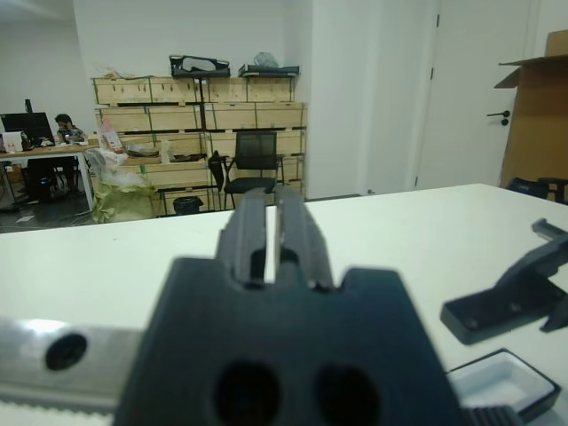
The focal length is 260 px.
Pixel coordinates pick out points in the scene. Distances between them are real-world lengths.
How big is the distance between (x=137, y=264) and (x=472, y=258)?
1.803 feet

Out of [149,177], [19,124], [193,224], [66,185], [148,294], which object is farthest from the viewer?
[66,185]

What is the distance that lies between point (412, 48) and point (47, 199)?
14.544 ft

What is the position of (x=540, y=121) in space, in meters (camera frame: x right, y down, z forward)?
(1.719, -0.586, 1.594)

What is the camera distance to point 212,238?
1.735ft

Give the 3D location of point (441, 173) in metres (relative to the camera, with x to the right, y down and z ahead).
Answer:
(1.710, -0.400, 2.584)

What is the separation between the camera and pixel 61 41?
9.669 feet

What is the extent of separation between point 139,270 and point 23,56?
4.093 m

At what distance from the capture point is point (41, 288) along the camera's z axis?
0.374 m

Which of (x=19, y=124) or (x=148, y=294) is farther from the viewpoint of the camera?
(x=19, y=124)

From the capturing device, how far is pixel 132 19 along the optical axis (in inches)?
103.75

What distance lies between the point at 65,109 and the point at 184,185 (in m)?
2.015

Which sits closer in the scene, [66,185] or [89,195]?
[89,195]

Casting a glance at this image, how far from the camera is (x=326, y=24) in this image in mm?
2443

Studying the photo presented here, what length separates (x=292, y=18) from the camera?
2.730 metres

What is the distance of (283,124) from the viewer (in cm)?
278.6

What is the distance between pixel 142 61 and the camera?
2771 mm

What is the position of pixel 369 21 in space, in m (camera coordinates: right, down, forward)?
(0.973, -1.850, 2.500)

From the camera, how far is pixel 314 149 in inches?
110.72

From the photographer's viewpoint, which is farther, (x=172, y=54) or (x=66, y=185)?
(x=66, y=185)

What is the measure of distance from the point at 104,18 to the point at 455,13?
10.920ft

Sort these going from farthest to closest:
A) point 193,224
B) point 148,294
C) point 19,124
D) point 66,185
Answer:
point 66,185 → point 19,124 → point 193,224 → point 148,294

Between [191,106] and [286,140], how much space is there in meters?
1.029
